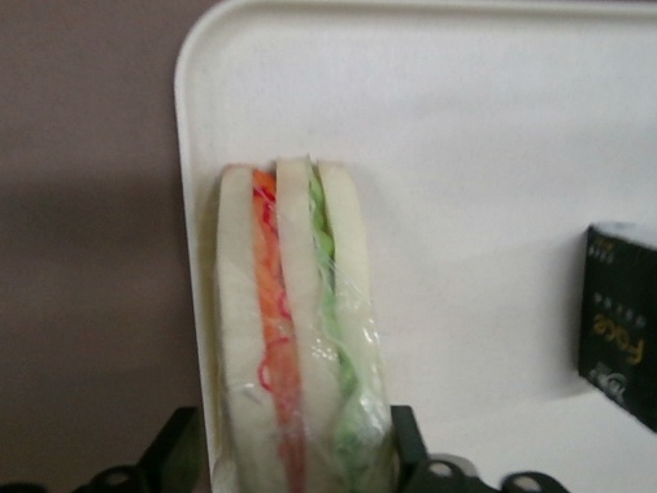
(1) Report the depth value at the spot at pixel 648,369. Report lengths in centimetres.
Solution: Close to 18.7 centimeters.
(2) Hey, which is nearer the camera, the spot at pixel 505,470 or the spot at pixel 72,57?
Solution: That would be the spot at pixel 72,57.
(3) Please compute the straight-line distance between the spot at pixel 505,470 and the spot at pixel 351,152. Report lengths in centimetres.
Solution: Roughly 17.4 centimeters.
